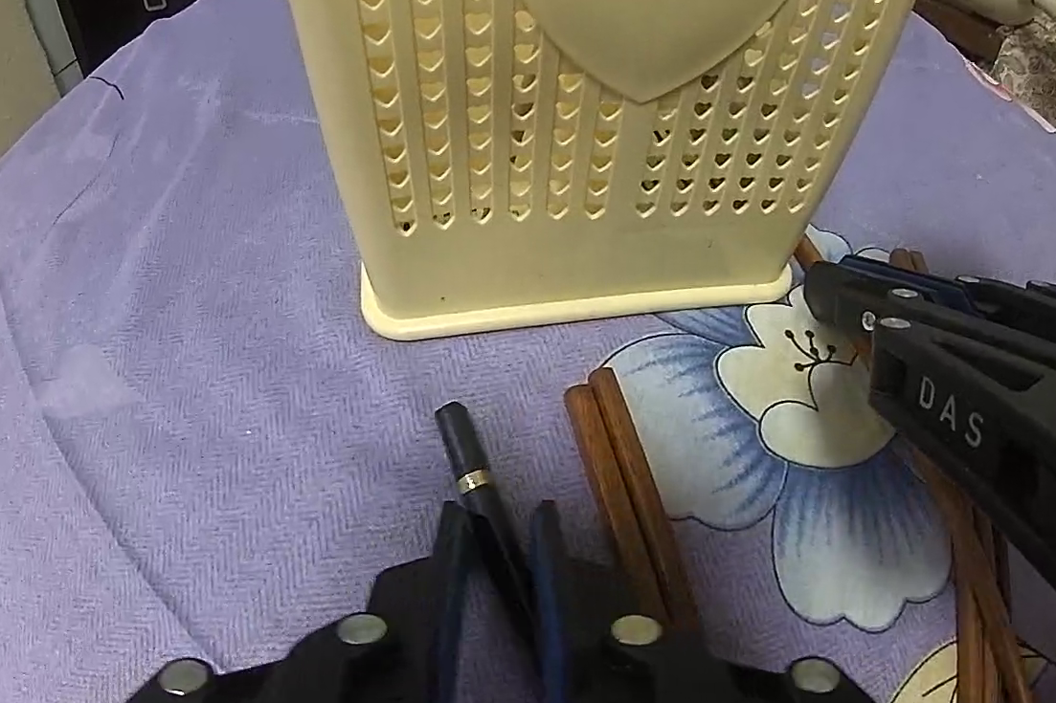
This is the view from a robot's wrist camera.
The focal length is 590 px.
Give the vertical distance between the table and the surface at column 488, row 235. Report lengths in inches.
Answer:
The surface at column 488, row 235 is 1.2 inches above the table.
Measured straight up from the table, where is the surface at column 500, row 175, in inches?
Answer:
Relative to the table, the height of the surface at column 500, row 175 is 1.9 inches.
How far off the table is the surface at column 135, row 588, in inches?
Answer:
The surface at column 135, row 588 is 0.0 inches above the table.
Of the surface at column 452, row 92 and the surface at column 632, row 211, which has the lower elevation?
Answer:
The one that's lower is the surface at column 632, row 211.
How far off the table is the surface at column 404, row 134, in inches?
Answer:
Relative to the table, the height of the surface at column 404, row 134 is 2.5 inches.
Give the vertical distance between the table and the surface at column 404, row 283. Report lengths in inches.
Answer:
Relative to the table, the height of the surface at column 404, row 283 is 0.7 inches.
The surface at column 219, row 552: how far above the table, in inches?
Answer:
The surface at column 219, row 552 is 0.0 inches above the table.
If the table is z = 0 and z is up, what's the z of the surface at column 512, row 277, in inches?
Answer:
Relative to the table, the height of the surface at column 512, row 277 is 0.6 inches.
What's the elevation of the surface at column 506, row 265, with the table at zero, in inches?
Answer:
The surface at column 506, row 265 is 0.8 inches above the table.
